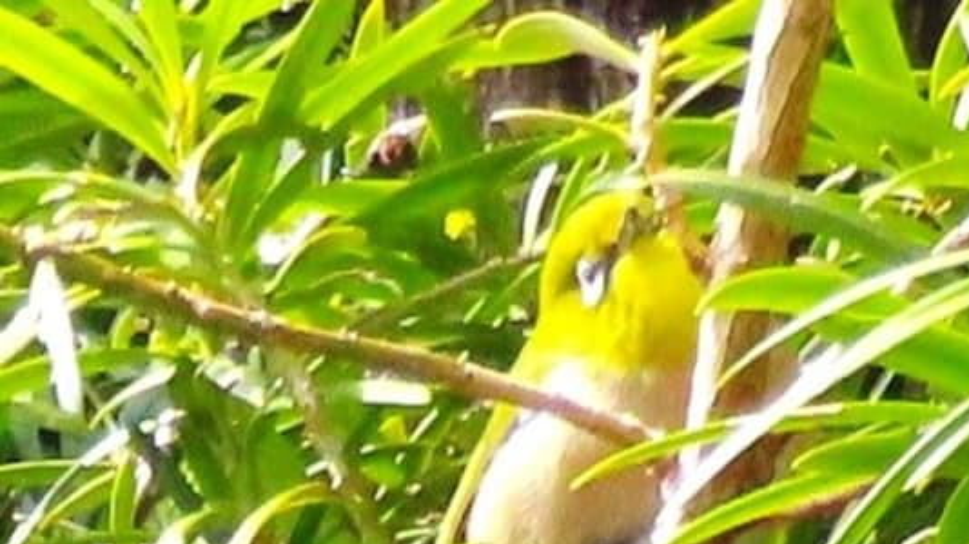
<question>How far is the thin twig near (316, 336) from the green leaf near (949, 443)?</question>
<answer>5 inches</answer>
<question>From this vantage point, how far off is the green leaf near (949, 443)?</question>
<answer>23 inches</answer>
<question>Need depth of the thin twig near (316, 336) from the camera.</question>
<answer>26 inches</answer>
